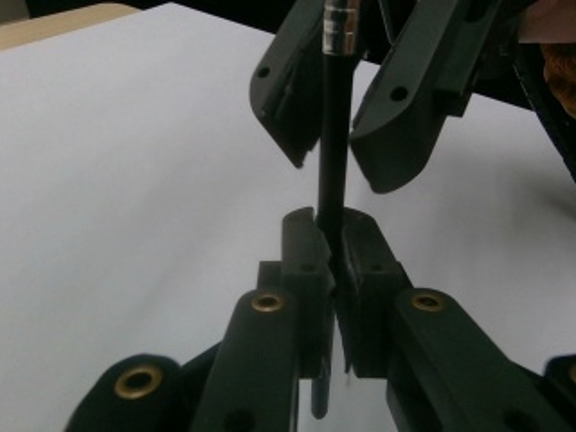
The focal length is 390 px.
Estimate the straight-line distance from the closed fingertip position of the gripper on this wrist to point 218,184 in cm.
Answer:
15.2

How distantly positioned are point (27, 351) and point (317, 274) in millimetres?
146

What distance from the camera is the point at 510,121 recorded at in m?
0.39

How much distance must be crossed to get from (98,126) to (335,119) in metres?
0.24

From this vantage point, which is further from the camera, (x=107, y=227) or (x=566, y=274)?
(x=566, y=274)

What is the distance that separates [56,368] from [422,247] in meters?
0.20

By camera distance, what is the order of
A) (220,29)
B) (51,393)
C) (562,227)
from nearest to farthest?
(51,393)
(562,227)
(220,29)

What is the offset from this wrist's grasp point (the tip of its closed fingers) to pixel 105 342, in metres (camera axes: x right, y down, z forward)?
(-0.087, 0.047, 0.050)

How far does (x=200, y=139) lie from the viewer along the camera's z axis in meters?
0.29

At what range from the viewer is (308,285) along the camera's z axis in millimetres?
71

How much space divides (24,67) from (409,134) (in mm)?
369

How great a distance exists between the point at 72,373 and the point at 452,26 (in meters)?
0.17

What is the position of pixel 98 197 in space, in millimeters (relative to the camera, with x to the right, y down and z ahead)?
(-111, -11, 226)

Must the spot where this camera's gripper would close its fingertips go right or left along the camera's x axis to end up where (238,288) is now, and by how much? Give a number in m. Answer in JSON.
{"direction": "left", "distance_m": 0.035}

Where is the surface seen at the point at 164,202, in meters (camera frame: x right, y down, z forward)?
(-0.073, -0.008, 0.232)

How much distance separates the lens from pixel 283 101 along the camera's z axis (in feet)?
0.28

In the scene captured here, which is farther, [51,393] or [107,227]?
[107,227]

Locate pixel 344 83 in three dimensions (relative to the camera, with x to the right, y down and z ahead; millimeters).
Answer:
(13, -31, 90)

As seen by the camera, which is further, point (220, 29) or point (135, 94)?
point (220, 29)

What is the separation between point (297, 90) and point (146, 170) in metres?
0.19

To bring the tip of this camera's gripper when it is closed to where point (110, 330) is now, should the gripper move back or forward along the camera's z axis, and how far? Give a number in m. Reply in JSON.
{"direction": "forward", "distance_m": 0.055}

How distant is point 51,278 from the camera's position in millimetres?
181

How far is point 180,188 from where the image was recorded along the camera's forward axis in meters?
0.24

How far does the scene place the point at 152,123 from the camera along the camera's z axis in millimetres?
293

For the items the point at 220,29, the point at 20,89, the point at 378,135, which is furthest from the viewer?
the point at 220,29

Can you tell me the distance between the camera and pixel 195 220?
22.5 cm

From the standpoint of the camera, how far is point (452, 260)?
0.763 ft
